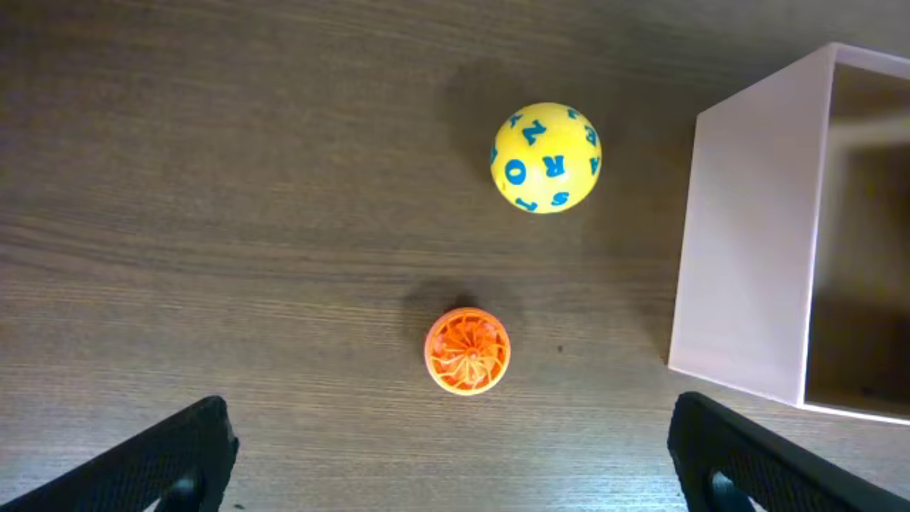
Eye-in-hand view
**Question:** Q: how far are the fingertips from the yellow ball (metres)?
**Answer:** 0.187

